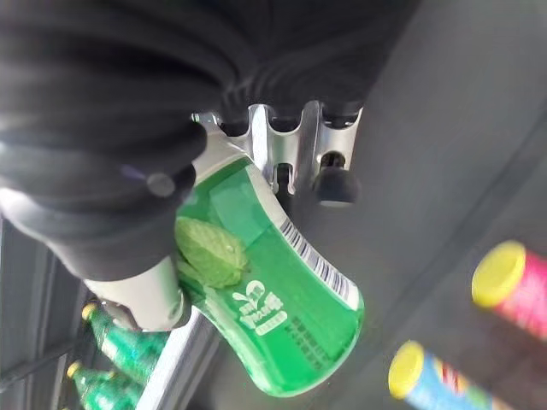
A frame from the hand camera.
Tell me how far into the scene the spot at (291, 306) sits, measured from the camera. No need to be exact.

9 cm

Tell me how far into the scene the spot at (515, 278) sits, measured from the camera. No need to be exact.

29 cm

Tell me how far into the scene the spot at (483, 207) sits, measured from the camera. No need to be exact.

44 cm

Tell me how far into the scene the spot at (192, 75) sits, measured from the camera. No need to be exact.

5 cm

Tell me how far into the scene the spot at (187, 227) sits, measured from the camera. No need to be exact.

10 cm

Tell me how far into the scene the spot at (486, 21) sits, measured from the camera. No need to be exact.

39 cm

